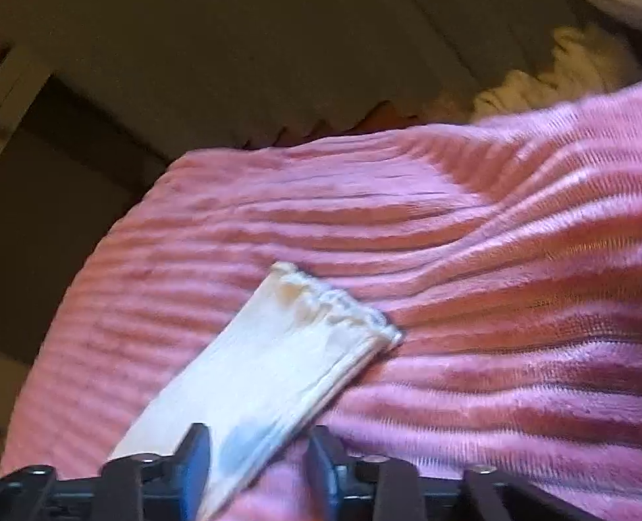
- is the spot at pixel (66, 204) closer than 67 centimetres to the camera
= No.
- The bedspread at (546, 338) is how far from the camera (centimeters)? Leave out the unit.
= 13.2
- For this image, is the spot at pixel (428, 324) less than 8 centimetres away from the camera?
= No.
